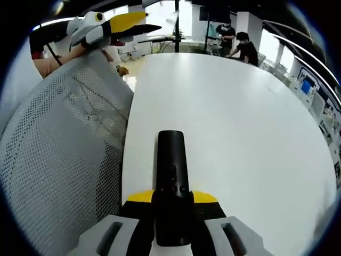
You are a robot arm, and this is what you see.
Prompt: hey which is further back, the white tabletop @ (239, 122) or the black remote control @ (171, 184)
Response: The white tabletop

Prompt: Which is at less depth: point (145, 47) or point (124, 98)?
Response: Point (124, 98)

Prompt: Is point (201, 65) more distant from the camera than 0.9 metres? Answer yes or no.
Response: No

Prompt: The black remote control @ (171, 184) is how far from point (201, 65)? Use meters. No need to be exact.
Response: 0.48 metres

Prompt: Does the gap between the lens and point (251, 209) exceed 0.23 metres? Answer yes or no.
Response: No

